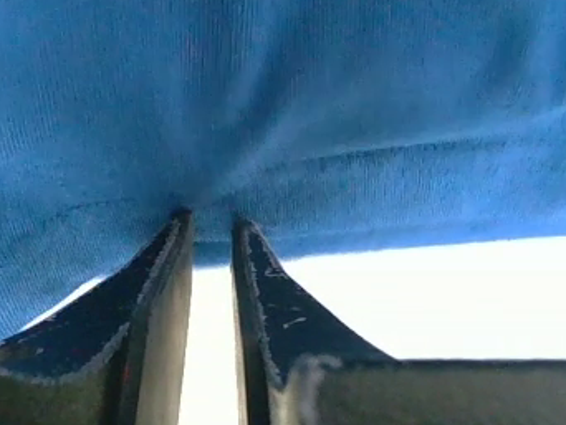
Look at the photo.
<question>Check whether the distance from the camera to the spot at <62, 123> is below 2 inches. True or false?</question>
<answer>false</answer>
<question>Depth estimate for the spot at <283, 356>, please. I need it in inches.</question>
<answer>3.0 inches</answer>
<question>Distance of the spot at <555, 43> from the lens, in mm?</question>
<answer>132 millimetres</answer>
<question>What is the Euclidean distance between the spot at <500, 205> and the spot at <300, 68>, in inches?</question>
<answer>2.9 inches</answer>
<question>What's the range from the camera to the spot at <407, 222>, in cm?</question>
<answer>16.2 centimetres</answer>
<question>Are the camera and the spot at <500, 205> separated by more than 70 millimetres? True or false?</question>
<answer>true</answer>
